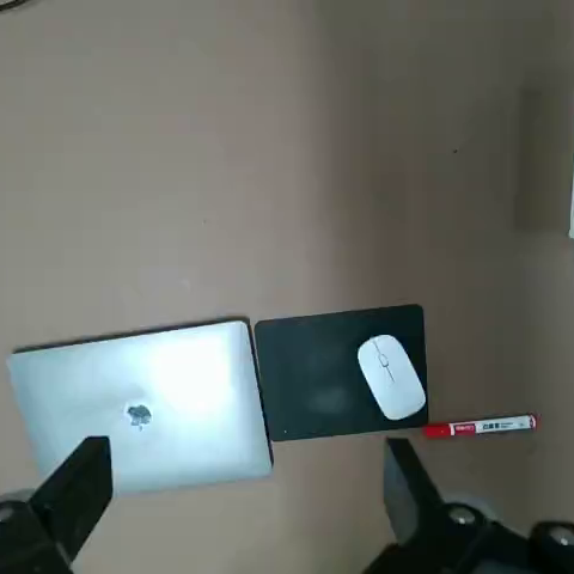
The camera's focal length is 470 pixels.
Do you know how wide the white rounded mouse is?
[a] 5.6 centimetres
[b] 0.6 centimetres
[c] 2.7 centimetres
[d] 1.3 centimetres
a
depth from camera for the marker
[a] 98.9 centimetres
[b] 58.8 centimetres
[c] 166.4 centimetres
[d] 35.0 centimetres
b
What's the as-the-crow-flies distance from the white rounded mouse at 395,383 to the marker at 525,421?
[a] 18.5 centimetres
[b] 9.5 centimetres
a
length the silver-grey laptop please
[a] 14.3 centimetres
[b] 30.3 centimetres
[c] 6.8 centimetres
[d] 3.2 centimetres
b
